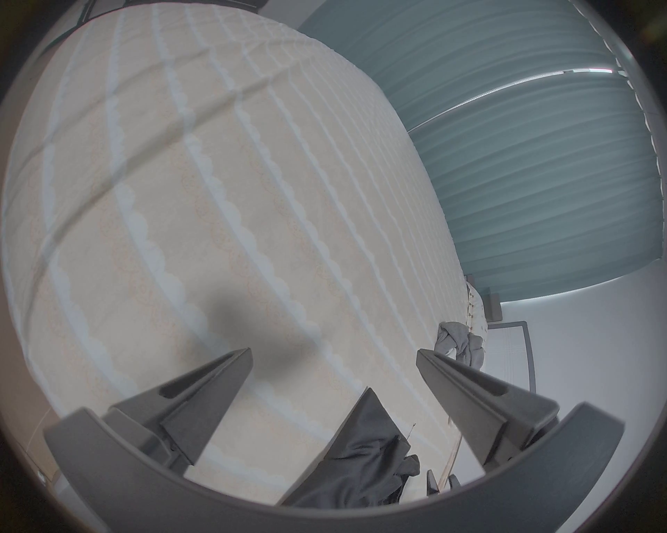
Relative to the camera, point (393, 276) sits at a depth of 335 millimetres.
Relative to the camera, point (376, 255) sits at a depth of 305 millimetres.
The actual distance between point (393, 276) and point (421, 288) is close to 160 millimetres.
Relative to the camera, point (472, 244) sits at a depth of 1278 millimetres.
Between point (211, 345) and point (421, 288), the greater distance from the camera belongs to point (421, 288).
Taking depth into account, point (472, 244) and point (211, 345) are 1740 millimetres apart.
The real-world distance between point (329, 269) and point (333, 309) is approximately 49 millimetres.
